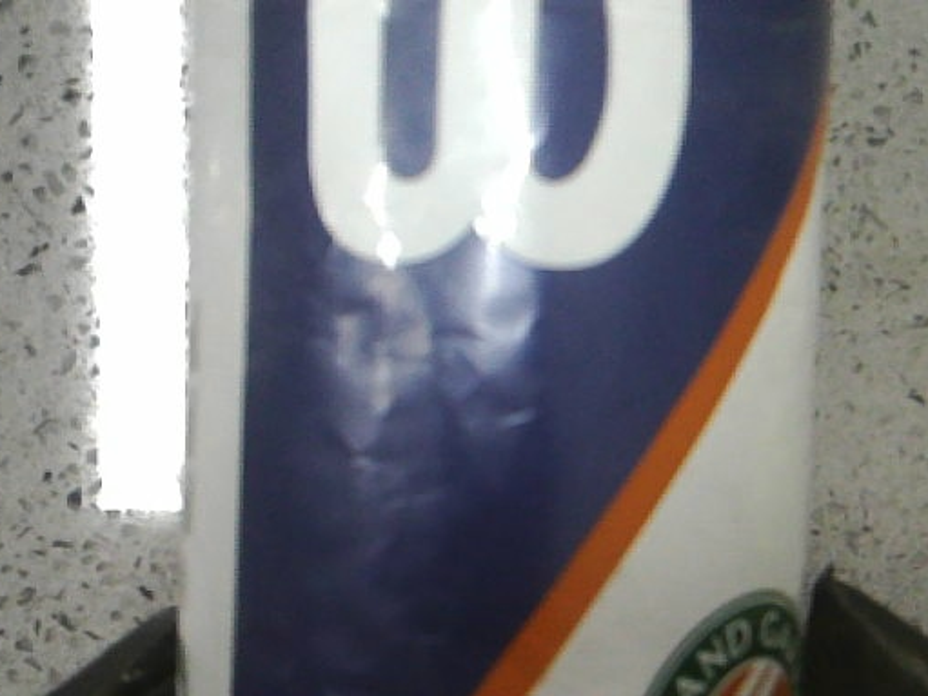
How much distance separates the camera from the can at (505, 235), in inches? 2.7 in
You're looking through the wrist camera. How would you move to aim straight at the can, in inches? left 0.1 in and up 2.4 in
